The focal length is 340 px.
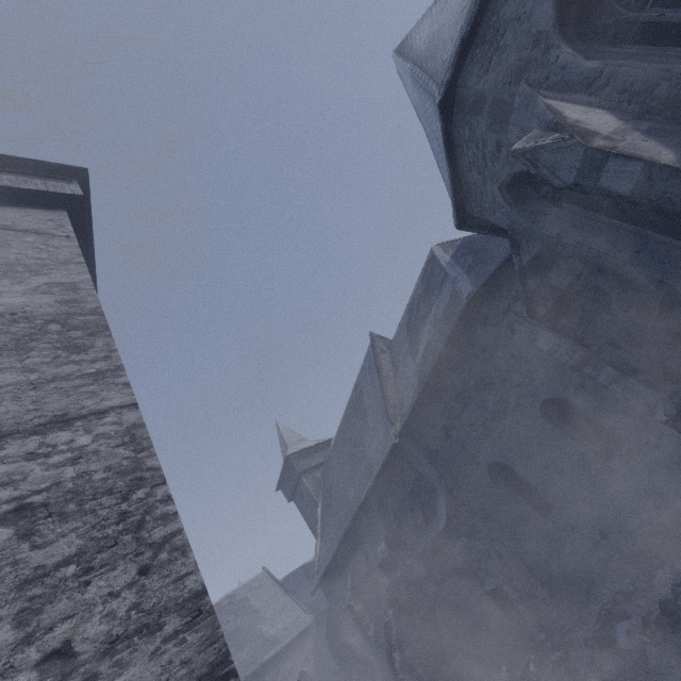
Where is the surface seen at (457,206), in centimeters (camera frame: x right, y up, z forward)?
(261, 299, 762)

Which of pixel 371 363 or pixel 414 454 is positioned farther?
pixel 371 363

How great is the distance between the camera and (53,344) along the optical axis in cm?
475

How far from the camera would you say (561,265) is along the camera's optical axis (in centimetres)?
643

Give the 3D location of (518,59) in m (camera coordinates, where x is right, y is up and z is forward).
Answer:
(2.58, 4.08, 4.94)

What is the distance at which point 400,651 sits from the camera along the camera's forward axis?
351 inches

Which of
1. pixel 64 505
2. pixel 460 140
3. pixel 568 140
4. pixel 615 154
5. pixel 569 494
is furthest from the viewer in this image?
pixel 569 494

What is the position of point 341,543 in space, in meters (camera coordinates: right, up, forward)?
(0.03, -10.00, 16.80)

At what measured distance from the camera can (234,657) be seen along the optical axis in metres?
23.3

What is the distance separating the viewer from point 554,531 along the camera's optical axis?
980cm

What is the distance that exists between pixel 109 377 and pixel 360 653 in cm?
2122

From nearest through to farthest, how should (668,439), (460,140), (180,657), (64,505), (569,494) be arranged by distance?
1. (180,657)
2. (64,505)
3. (460,140)
4. (668,439)
5. (569,494)

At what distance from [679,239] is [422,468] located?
33.3ft

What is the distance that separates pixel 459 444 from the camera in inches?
465

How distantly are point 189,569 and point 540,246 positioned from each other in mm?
7508

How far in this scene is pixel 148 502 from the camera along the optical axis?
340 cm

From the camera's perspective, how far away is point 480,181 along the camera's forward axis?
21.6ft

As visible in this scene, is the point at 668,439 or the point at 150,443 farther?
the point at 668,439

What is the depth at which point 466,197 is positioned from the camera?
7316 mm

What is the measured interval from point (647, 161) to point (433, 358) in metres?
8.99

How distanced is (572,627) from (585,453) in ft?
13.4

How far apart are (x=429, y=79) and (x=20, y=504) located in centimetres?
896

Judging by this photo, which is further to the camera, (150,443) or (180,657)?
(150,443)
